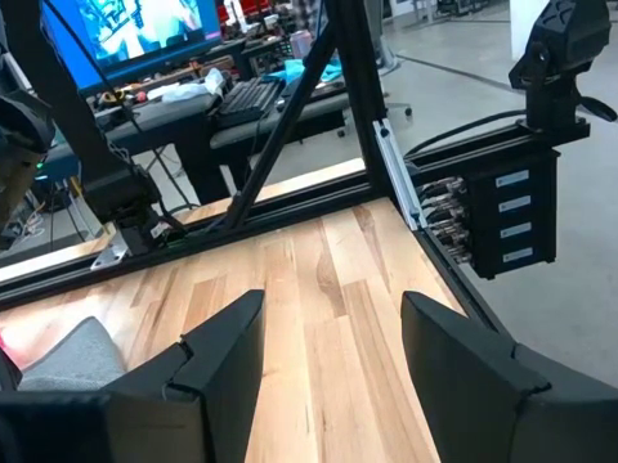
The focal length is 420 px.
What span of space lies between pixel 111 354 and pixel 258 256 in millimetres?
205

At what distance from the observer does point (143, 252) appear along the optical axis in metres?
0.602

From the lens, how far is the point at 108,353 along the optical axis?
0.429 m

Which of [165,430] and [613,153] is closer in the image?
[165,430]

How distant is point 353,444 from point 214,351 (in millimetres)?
246

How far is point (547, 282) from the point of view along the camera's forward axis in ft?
4.801

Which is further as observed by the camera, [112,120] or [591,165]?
[591,165]

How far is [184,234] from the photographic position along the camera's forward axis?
61.9 cm

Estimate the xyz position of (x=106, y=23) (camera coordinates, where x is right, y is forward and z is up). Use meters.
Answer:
(-0.508, 1.021, 0.519)

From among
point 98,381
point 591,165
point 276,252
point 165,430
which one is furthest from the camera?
point 591,165

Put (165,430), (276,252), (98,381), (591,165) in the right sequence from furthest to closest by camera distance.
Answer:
(591,165)
(276,252)
(98,381)
(165,430)

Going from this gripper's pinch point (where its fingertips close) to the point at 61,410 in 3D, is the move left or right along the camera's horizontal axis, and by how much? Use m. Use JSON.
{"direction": "left", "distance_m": 0.027}

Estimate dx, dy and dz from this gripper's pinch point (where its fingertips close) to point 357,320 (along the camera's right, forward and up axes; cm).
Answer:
(3.7, 27.3, -6.2)

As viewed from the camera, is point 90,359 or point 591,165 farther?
point 591,165

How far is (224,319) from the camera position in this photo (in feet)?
0.276

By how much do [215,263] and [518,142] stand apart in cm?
44.3

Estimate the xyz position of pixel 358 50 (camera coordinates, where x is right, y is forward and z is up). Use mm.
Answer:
(58, 497, 214)

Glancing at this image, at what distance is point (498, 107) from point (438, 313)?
3104 millimetres

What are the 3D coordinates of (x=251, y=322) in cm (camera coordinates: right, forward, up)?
(-1.2, 8.4, -1.8)

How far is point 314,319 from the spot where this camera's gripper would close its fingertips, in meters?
0.296

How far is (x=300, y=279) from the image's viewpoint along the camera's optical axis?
466 mm

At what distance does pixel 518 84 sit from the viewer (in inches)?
22.48

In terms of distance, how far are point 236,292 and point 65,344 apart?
0.197 metres

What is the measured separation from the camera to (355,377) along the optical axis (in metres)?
0.327

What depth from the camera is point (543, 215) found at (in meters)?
0.605

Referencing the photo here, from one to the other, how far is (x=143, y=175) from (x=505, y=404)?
0.576 m

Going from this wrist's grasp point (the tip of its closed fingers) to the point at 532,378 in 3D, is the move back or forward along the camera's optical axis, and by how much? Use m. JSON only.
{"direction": "back", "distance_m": 0.047}
